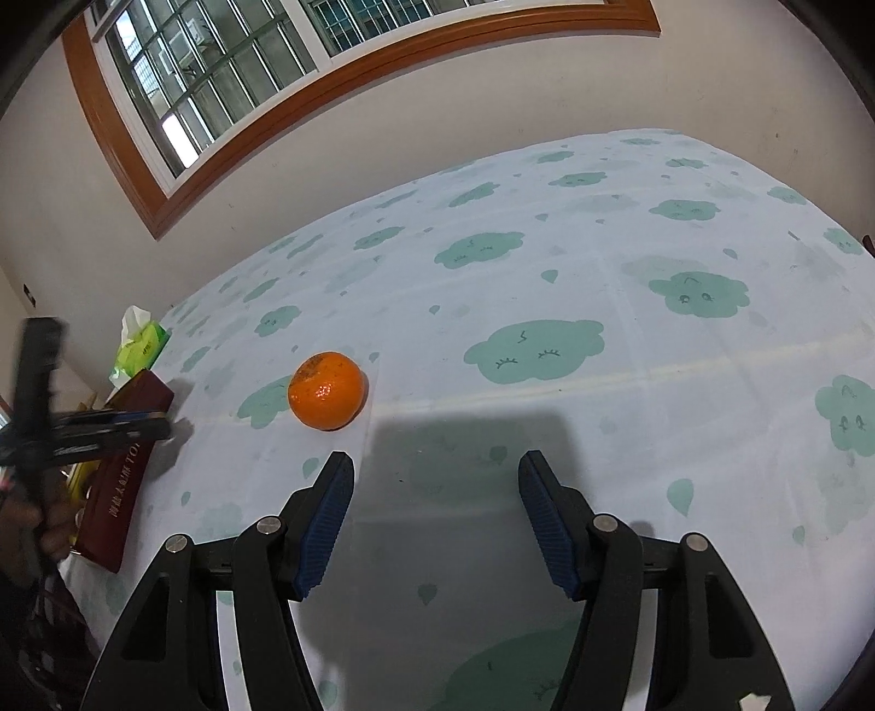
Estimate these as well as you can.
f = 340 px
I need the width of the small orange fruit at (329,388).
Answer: 4.1 centimetres or so.
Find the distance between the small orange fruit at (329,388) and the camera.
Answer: Roughly 16.0 centimetres from the viewpoint.
